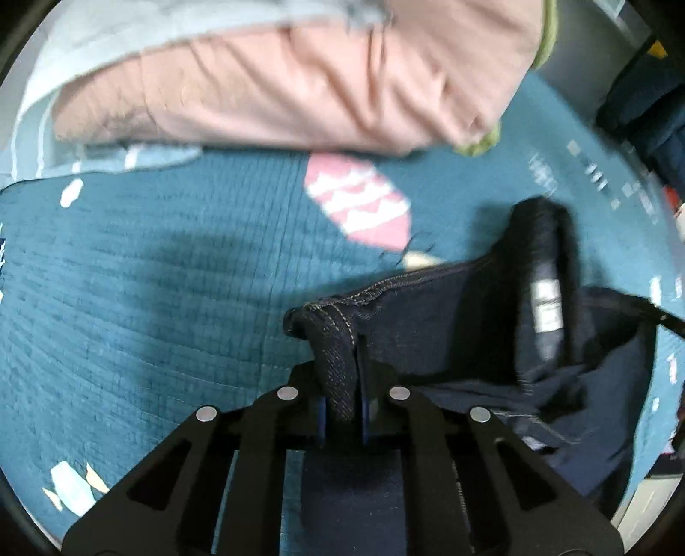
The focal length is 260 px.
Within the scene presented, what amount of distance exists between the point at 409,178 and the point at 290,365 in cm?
17.7

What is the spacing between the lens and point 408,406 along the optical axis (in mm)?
71

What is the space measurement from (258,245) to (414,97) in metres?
0.15

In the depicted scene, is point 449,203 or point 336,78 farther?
point 449,203

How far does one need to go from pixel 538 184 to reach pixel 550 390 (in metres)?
0.24

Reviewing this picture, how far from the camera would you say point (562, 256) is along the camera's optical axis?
0.534 ft

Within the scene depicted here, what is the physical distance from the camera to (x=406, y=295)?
0.576 ft

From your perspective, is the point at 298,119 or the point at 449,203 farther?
the point at 449,203

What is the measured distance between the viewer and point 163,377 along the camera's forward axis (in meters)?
0.14

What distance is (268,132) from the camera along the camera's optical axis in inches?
6.54

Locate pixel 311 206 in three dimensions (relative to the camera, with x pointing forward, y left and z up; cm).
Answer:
(19.1, 2.3, 5.2)

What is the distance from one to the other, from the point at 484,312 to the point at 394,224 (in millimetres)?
98

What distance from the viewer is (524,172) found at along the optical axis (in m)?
0.25

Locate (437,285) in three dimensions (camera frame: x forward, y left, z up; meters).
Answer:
(0.182, -0.069, -0.006)

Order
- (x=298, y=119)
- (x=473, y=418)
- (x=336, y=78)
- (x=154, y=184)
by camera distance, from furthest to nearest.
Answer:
(x=154, y=184)
(x=298, y=119)
(x=336, y=78)
(x=473, y=418)

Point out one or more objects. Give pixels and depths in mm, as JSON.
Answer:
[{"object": "teal quilt", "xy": [150, 278], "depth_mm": 157}, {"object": "pink pillow", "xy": [300, 86], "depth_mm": 136}]

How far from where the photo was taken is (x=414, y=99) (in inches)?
5.36

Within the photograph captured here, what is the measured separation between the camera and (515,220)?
0.19 meters
